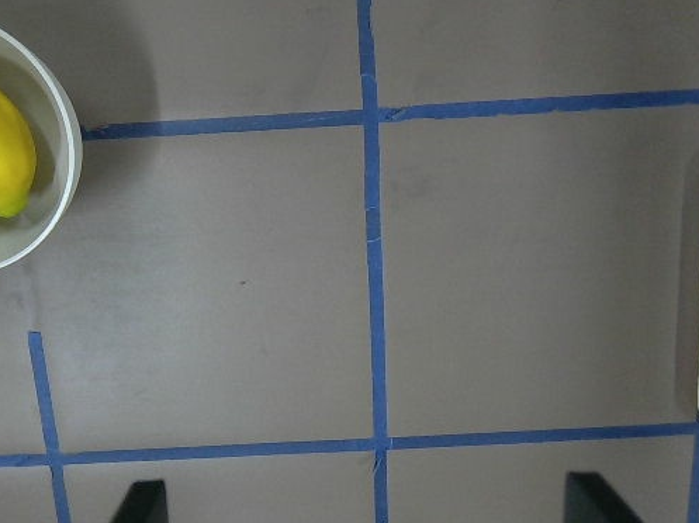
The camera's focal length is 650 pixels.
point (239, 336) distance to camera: 0.468 m.
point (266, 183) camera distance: 0.442 m.
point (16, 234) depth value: 0.417 m.
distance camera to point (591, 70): 0.433 m.
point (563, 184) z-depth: 0.451 m.
